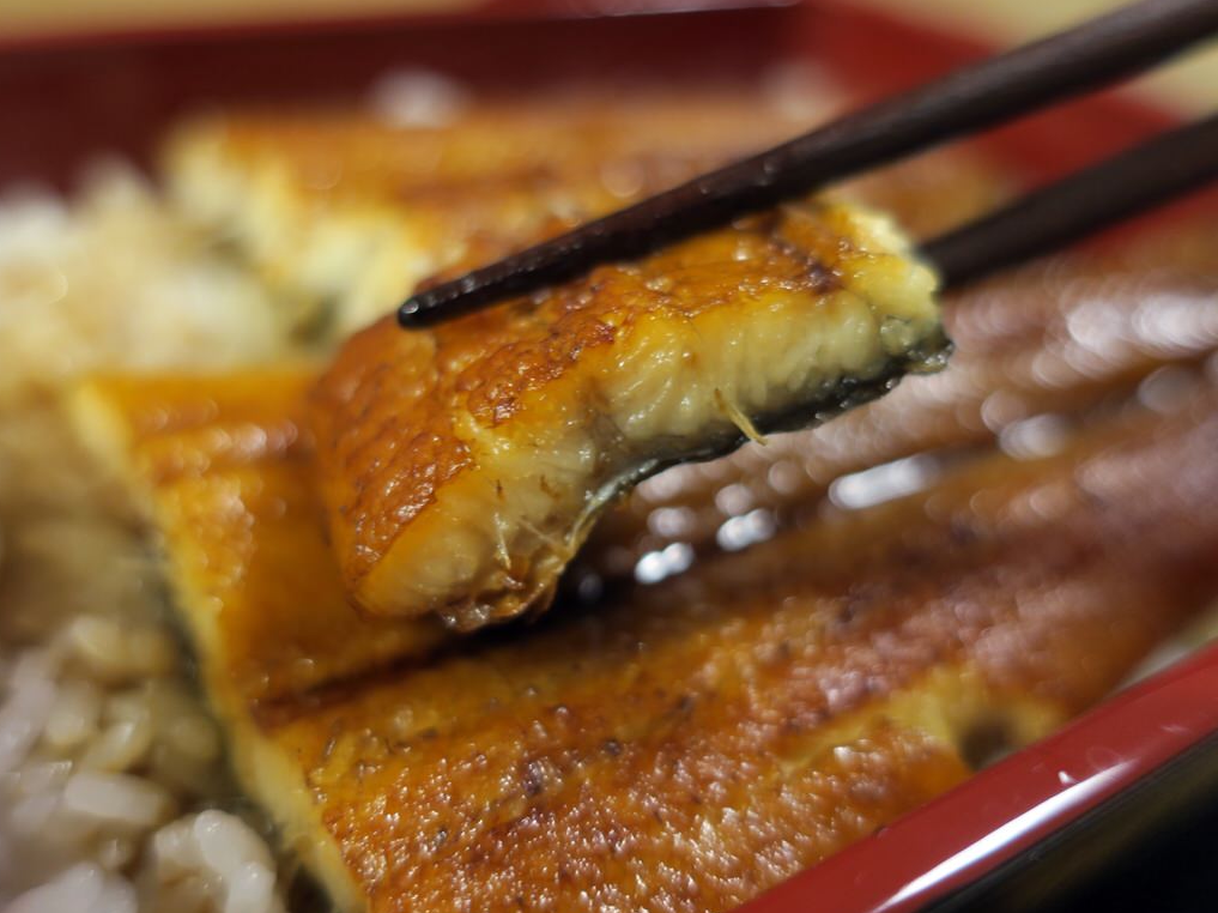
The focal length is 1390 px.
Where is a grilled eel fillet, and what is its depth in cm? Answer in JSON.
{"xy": [484, 187], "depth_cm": 15.8}
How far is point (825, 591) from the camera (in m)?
0.124
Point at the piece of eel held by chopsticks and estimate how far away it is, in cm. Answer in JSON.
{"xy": [599, 398], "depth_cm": 10.3}
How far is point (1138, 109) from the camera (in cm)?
19.5
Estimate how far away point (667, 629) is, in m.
0.120
